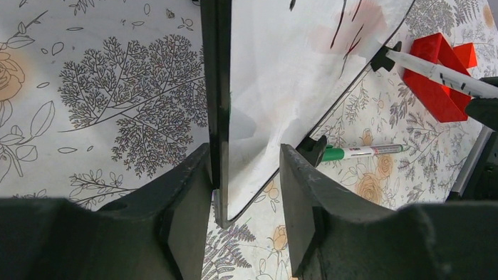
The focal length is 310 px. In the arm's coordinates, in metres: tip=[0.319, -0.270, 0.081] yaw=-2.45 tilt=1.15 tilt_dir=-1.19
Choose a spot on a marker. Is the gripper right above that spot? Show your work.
Marker: pixel (334, 154)
Where the gripper would land: (246, 150)
Error right in the image ≈ 0.130 m
Error up in the image ≈ 0.003 m
Image right, in the arm's axes = (cos(yaw), sin(yaw)) = (cos(-2.45), sin(-2.45)) = (-0.770, -0.638)
Image up, in the arm's axes = (-sin(yaw), cos(yaw)) = (0.638, -0.770)
Move = error right · image right + error up · image up = 0.130 · (-0.770, -0.638) + 0.003 · (0.638, -0.770) = (-0.098, -0.085) m
Target = tip + move = (0.319, -0.270) + (-0.098, -0.085) = (0.221, -0.355) m
Length of the move = √((-0.098)² + (-0.085)²) = 0.130 m
Lined up (within 0.02 m)? 0.130 ≥ 0.02, so no
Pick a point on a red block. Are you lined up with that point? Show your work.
Red block: pixel (445, 102)
Where the gripper would land: (246, 150)
Error right in the image ≈ 0.309 m
Error up in the image ≈ 0.069 m
Image right, in the arm's axes = (cos(yaw), sin(yaw)) = (cos(-2.45), sin(-2.45)) = (-0.770, -0.638)
Image up, in the arm's axes = (-sin(yaw), cos(yaw)) = (0.638, -0.770)
Move = error right · image right + error up · image up = 0.309 · (-0.770, -0.638) + 0.069 · (0.638, -0.770) = (-0.194, -0.250) m
Target = tip + move = (0.319, -0.270) + (-0.194, -0.250) = (0.125, -0.520) m
Length of the move = √((-0.194)² + (-0.250)²) = 0.316 m
Lined up (within 0.02 m)? 0.316 ≥ 0.02, so no
